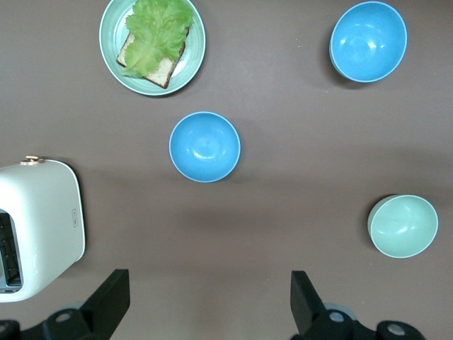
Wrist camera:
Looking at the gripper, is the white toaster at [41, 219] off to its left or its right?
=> left
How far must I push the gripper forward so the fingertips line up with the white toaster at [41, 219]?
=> around 0.296 meters
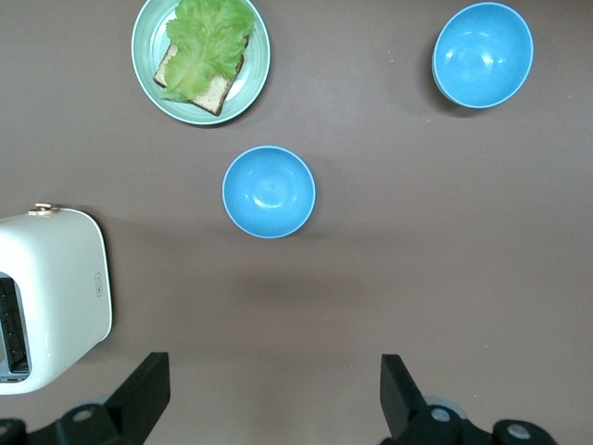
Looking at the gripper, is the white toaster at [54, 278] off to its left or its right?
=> left
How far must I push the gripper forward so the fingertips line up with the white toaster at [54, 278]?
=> around 0.297 meters
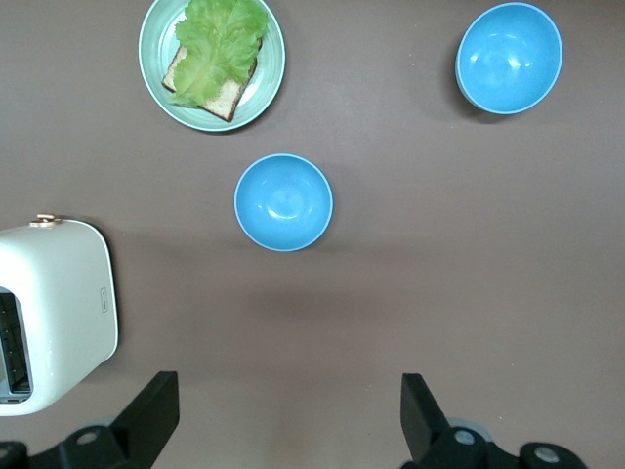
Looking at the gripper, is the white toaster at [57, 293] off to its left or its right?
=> left
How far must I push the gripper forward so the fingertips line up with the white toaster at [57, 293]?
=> around 0.297 meters
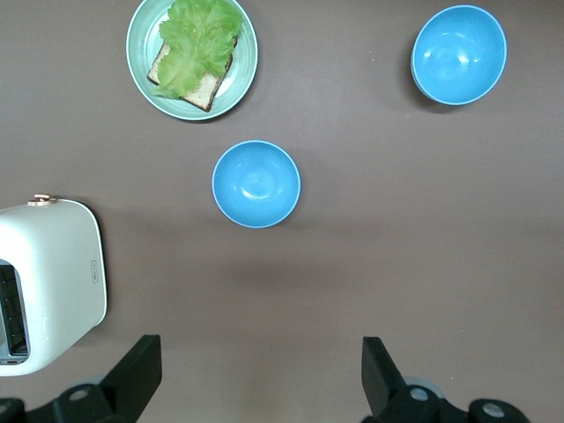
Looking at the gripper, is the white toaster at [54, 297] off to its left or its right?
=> left
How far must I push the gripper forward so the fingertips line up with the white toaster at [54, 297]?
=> around 0.296 meters
